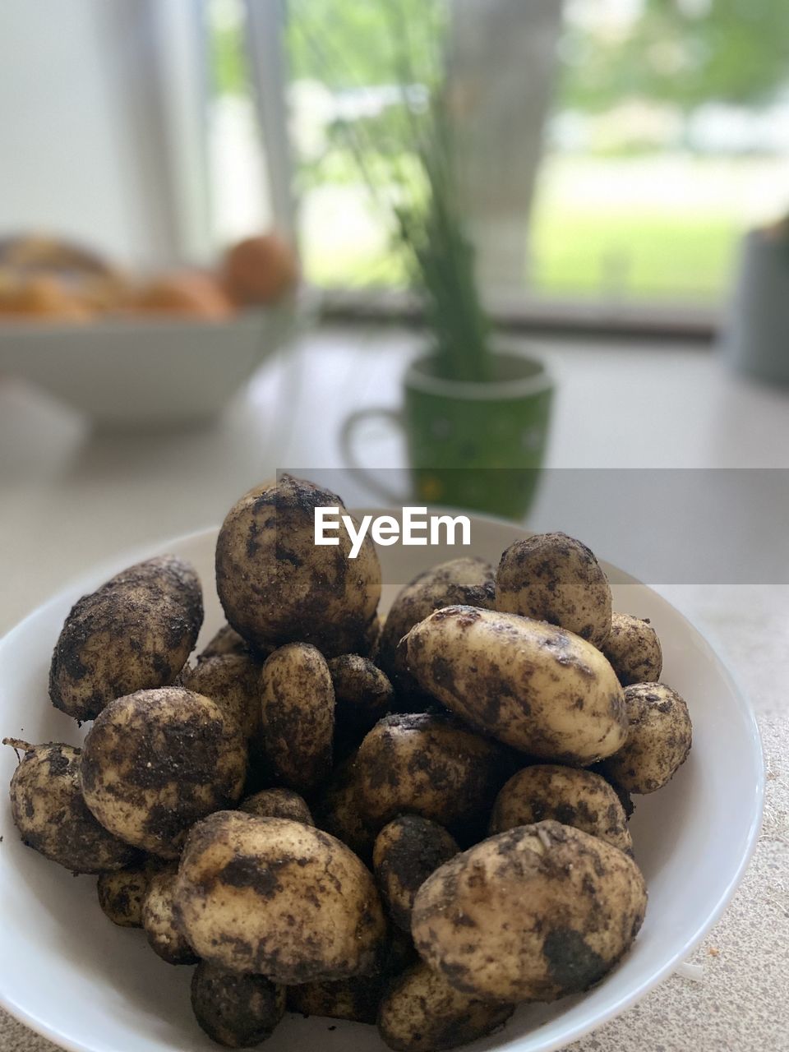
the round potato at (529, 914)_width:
58 millimetres.
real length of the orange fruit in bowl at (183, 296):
62 millimetres.
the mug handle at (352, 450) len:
58 millimetres.
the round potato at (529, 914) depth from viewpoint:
454 millimetres.
